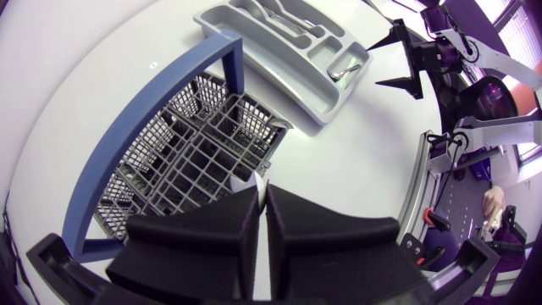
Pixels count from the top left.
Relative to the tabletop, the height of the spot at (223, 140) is 11.5 cm.
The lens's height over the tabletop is 30.1 cm.
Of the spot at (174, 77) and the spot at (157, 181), the spot at (157, 181) is lower.
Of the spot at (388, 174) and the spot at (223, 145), the spot at (223, 145) is higher.
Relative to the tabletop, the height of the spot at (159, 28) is 0.0 cm.
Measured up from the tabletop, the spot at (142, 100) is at 21.7 cm.
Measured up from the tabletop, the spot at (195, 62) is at 21.4 cm.
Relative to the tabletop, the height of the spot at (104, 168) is 21.7 cm.
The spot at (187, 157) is 11.9 cm above the tabletop.
